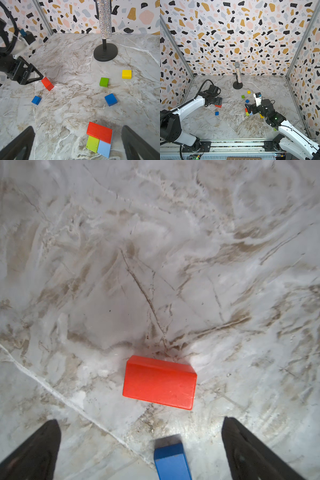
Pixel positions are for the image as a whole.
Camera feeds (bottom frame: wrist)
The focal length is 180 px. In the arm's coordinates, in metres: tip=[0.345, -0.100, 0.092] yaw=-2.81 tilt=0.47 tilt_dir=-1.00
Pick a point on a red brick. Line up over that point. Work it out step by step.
Red brick: at (159, 383)
Where the gripper would land: (149, 391)
Offset right in the picture ~ 0.009 m
Offset up in the picture ~ 0.008 m
Picture right, in the arm's axes = (cos(yaw), sin(yaw)) = (cos(-2.81), sin(-2.81)) = (-0.946, -0.326)
Picture up, in the arm's axes = (-sin(yaw), cos(yaw)) = (0.326, -0.946)
Move = offset right * picture right + offset up * picture up = 0.009 * (-0.946, -0.326) + 0.008 * (0.326, -0.946) = (-0.006, -0.011) m
New position = tip + move = (0.345, -0.100) + (-0.006, -0.011) = (0.339, -0.111) m
Length of the move = sqrt((-0.006)**2 + (-0.011)**2) = 0.013 m
Lined up before moving (within 0.02 m)? 0.013 < 0.02, so yes
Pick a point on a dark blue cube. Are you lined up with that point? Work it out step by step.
Dark blue cube: at (171, 461)
Where the gripper would land: (149, 391)
Offset right in the picture ~ 0.020 m
Offset up in the picture ~ -0.066 m
Picture right, in the arm's axes = (cos(yaw), sin(yaw)) = (cos(-2.81), sin(-2.81)) = (-0.946, -0.326)
Picture up, in the arm's axes = (-sin(yaw), cos(yaw)) = (0.326, -0.946)
Move = offset right * picture right + offset up * picture up = 0.020 * (-0.946, -0.326) + (-0.066) * (0.326, -0.946) = (-0.040, 0.056) m
New position = tip + move = (0.345, -0.100) + (-0.040, 0.056) = (0.305, -0.044) m
Length of the move = sqrt((-0.040)**2 + 0.056**2) = 0.069 m
Lined up (within 0.02 m)? 0.069 >= 0.02, so no
